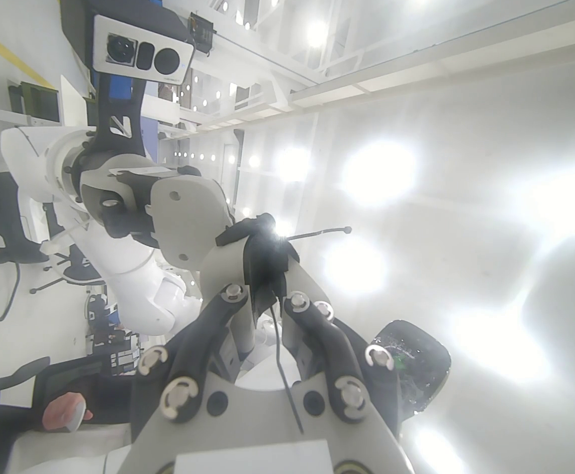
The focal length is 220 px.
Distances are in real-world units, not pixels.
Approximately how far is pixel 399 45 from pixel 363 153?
181.6 centimetres

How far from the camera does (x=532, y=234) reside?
122.36 inches

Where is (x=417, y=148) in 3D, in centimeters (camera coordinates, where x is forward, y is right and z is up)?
(401.7, 217.7, 148.7)

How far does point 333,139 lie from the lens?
16.216ft

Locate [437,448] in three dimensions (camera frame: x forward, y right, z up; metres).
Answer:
(3.484, 2.262, -3.221)

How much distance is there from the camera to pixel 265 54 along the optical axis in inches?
198.23

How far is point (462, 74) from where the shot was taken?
3739 millimetres

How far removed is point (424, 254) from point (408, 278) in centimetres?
47.4

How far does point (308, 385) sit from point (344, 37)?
6.21m

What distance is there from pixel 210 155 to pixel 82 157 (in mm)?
7619

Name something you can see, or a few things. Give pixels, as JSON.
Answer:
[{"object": "zip tie", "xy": [278, 349]}]

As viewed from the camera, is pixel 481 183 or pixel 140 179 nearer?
pixel 140 179

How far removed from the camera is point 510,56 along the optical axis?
354.1cm

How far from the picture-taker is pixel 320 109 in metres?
5.19

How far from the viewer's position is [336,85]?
15.451ft

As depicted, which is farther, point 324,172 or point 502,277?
point 324,172

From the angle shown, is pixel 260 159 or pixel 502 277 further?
pixel 260 159

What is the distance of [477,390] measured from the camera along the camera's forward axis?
337.8 cm
